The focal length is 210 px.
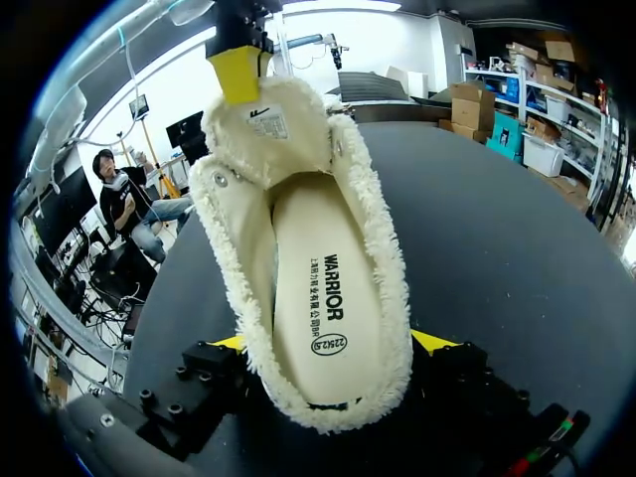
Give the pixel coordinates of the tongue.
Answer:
(266, 118)

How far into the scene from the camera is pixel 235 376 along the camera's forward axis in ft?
0.210

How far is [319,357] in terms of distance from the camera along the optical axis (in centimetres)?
8.9

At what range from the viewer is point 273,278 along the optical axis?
11.8 cm

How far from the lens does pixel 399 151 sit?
36.3 centimetres

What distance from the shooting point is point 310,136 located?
11.5 centimetres

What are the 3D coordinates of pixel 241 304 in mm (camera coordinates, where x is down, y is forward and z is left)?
(20, 75, 36)

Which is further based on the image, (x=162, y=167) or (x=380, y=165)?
(x=162, y=167)

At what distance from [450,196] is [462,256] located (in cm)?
10.8

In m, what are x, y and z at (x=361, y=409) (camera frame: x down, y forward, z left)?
(0.055, 0.058, -0.010)

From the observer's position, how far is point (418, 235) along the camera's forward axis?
0.175m

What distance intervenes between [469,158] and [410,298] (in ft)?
1.239

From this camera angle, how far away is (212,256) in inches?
7.56

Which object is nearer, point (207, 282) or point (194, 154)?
point (207, 282)

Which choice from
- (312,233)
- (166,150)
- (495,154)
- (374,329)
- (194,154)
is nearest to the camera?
(374,329)

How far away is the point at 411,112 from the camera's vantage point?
1463 millimetres

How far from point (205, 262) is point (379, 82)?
9.751 feet

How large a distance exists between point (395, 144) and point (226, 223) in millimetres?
433
